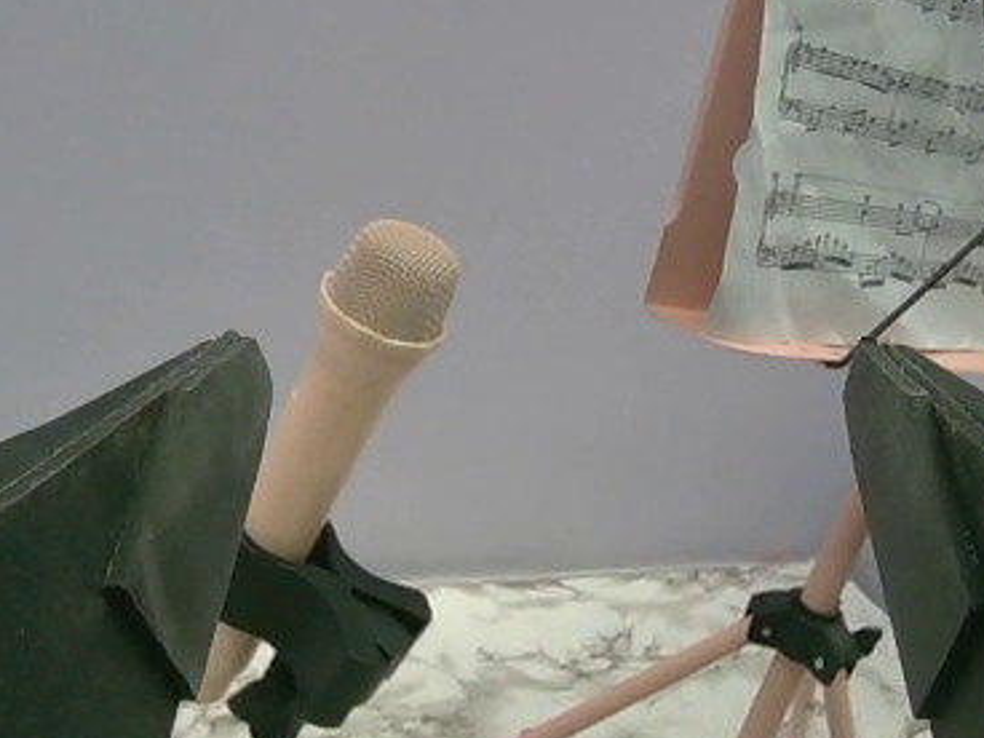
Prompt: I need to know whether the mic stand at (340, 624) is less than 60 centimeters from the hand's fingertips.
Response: Yes

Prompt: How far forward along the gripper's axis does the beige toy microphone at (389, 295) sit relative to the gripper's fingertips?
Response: 14.2 centimeters

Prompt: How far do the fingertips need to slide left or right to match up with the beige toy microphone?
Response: 6.9 centimeters to the left

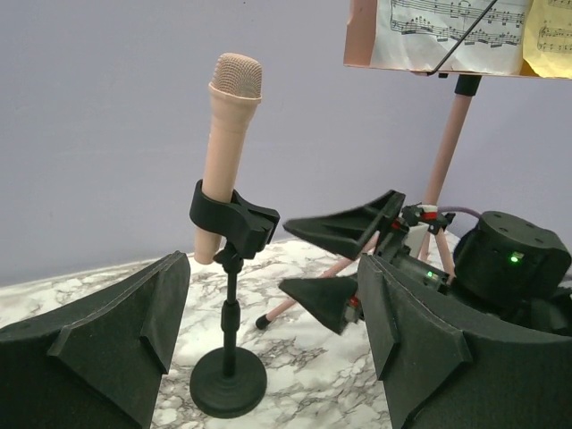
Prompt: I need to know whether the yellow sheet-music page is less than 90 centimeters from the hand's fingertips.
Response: Yes

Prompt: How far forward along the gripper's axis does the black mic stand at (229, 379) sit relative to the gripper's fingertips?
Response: 6.1 centimeters

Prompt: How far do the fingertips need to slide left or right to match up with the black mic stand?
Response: 7.7 centimeters to the left

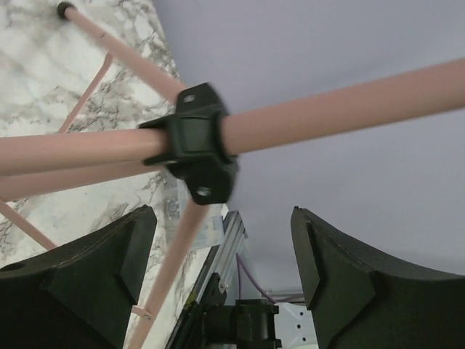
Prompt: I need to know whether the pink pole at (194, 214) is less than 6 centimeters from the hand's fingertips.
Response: Yes

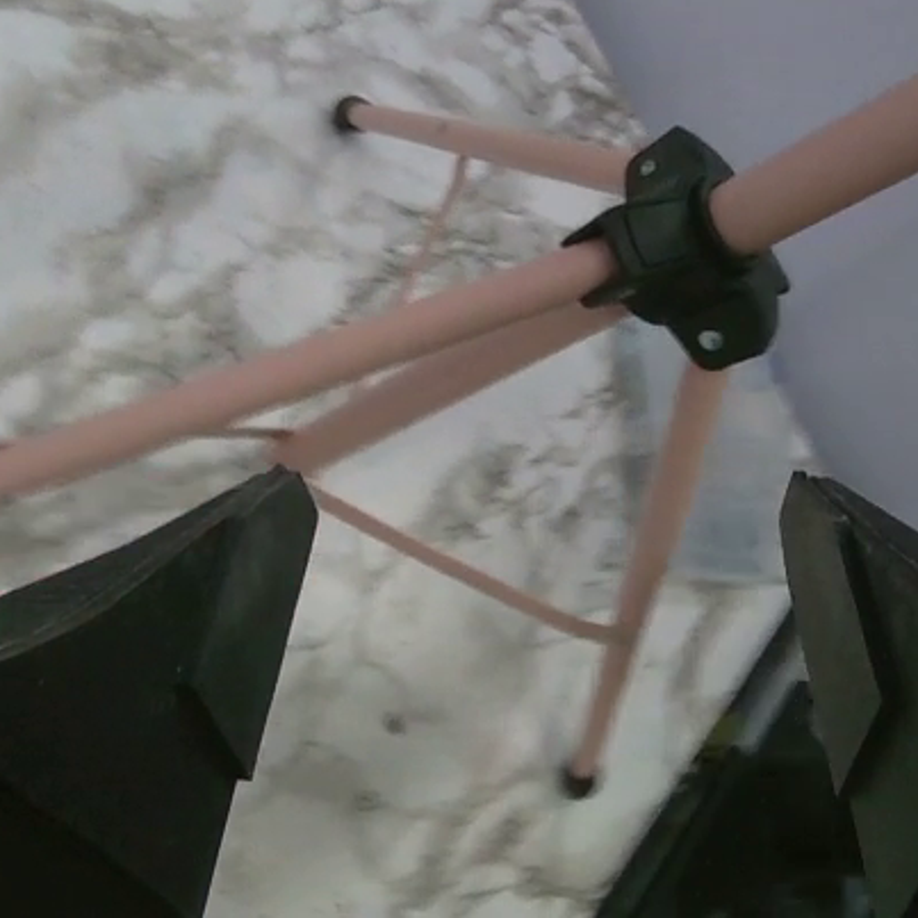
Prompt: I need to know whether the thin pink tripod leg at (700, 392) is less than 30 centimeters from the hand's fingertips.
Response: Yes

